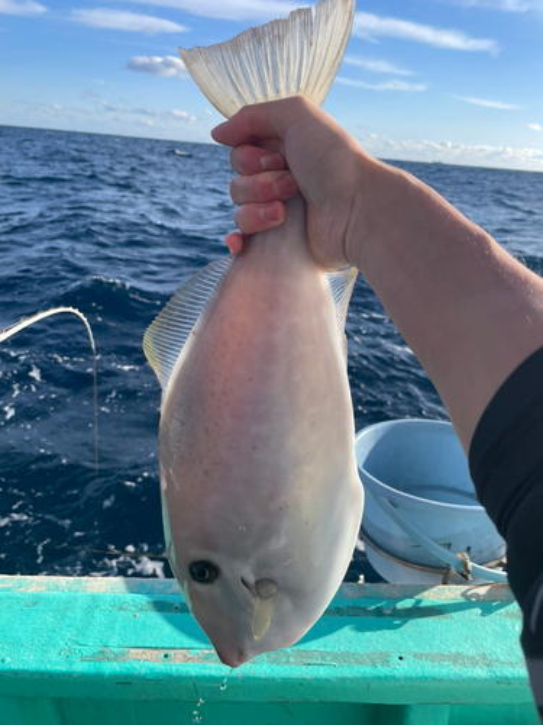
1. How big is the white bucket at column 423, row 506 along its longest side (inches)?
I'd guess 12.1in.
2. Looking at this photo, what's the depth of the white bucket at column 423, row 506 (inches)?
Close to 42.2in.
